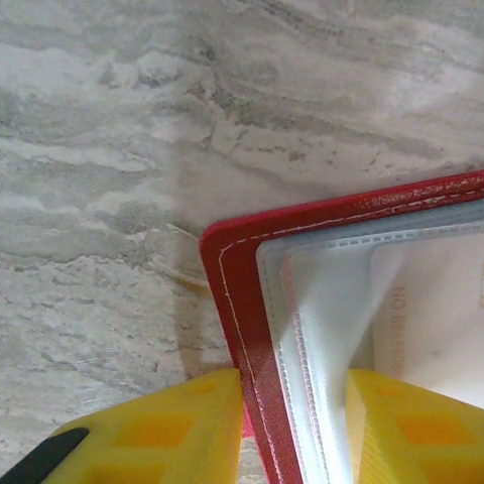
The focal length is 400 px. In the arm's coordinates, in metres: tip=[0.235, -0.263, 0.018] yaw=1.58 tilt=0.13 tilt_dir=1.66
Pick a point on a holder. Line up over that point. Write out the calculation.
Holder: pixel (225, 273)
Where the gripper would land: (293, 391)
Error right in the picture ≈ -0.014 m
Error up in the picture ≈ 0.031 m
Picture right, in the arm's axes = (cos(yaw), sin(yaw)) = (cos(1.58), sin(1.58)) = (-0.009, 1.000)
Picture up, in the arm's axes = (-sin(yaw), cos(yaw)) = (-1.000, -0.009)
Move = error right * picture right + error up * picture up = -0.014 * (-0.009, 1.000) + 0.031 * (-1.000, -0.009) = (-0.031, -0.014) m
Target = tip + move = (0.235, -0.263) + (-0.031, -0.014) = (0.204, -0.277) m
Length of the move = sqrt((-0.031)^2 + (-0.014)^2) = 0.034 m
Lined up already (within 0.02 m)? 0.034 >= 0.02, so no
